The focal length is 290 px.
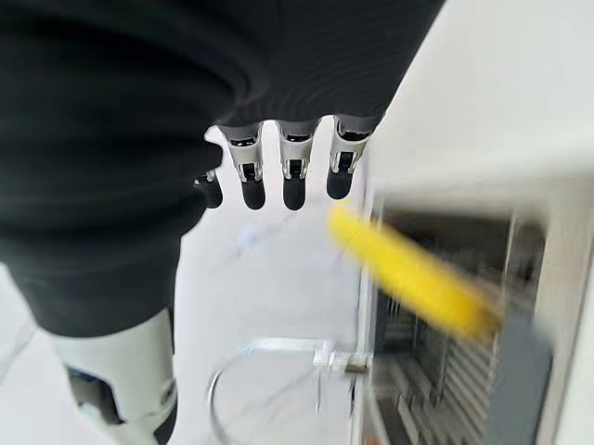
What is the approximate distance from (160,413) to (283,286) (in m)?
0.607

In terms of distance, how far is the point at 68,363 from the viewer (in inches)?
2.48

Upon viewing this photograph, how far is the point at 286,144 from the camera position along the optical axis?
143mm

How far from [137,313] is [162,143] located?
0.115 feet

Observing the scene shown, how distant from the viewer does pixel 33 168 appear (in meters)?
0.043

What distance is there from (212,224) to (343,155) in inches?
21.37

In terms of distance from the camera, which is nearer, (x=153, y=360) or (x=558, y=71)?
(x=153, y=360)

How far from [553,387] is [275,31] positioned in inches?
8.66

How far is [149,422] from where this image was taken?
73 mm

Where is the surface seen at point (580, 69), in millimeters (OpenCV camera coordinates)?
(170, -95, 162)

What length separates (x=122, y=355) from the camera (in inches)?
2.48

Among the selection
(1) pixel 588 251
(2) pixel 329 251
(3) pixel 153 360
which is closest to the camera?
(3) pixel 153 360

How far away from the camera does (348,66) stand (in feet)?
0.228

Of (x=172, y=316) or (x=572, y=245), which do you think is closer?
(x=172, y=316)

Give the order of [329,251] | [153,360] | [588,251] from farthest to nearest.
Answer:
1. [329,251]
2. [588,251]
3. [153,360]

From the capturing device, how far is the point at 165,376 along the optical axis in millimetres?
73

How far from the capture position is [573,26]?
6.63 inches

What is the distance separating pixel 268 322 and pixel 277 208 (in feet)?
0.885

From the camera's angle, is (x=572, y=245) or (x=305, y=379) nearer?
(x=572, y=245)

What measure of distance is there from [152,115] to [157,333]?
46mm

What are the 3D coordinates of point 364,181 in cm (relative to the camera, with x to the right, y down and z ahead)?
(17.0, -11.5, 60.7)

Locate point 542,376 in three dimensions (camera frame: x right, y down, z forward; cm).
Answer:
(14.9, 8.0, 16.6)

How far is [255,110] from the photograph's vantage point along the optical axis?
0.081 metres
